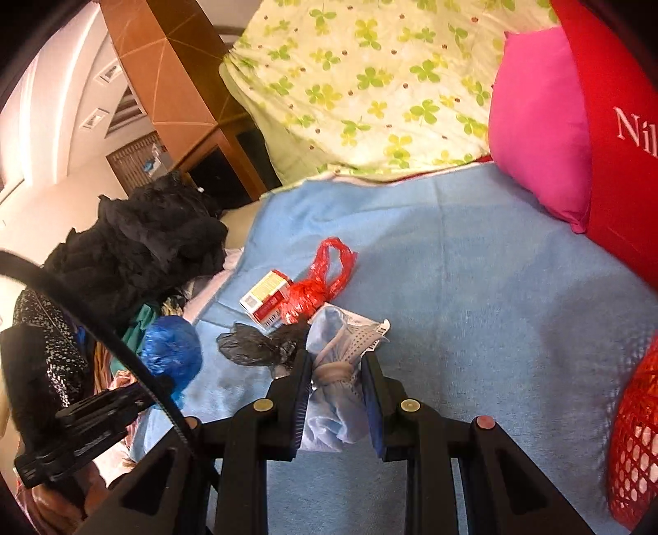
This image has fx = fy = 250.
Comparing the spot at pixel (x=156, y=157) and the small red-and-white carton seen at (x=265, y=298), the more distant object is the spot at pixel (x=156, y=157).
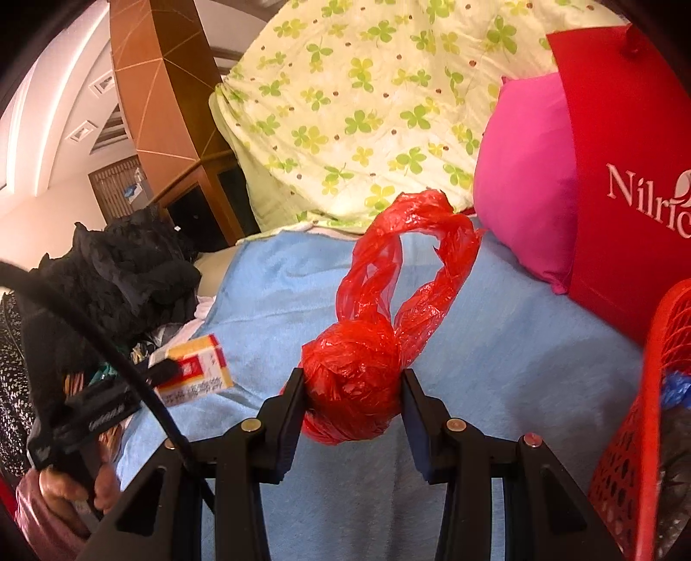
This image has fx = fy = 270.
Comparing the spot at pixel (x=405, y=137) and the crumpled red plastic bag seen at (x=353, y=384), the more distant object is the spot at pixel (x=405, y=137).
